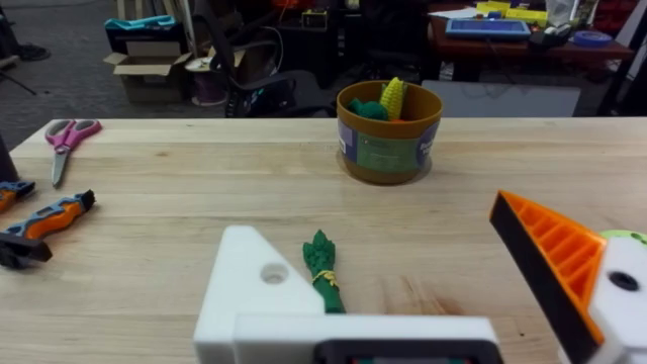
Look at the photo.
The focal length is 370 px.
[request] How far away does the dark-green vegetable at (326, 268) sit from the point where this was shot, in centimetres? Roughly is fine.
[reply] Approx. 35 cm
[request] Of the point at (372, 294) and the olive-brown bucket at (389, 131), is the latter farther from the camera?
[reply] Yep
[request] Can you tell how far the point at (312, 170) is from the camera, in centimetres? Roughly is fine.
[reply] Approx. 53 cm
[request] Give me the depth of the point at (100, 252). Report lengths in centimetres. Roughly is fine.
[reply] Approx. 40 cm
